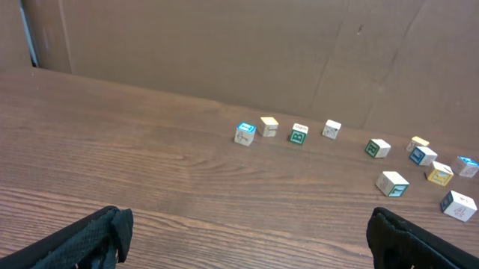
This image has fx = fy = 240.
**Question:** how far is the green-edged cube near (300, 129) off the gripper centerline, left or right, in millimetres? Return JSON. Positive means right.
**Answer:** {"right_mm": 122}

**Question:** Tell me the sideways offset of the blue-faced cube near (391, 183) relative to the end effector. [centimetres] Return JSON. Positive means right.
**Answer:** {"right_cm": 24.7}

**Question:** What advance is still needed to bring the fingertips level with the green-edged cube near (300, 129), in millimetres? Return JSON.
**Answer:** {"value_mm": 379}

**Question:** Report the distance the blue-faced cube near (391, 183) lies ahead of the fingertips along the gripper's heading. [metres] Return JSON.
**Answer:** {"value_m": 0.248}

